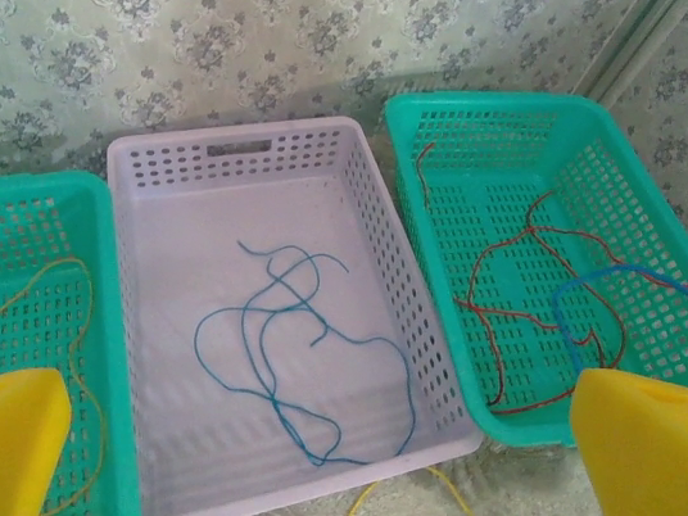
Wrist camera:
find the forward offset of the lilac basket at <235, 136> from the fingertips along the gripper's pointing direction
A) 0.914 metres
B) 0.421 metres
=> B
Exercise: find the lateral displacement from the fingertips to the lilac basket at <235, 136>.
A) left 0.083 metres
B) right 0.083 metres
=> A
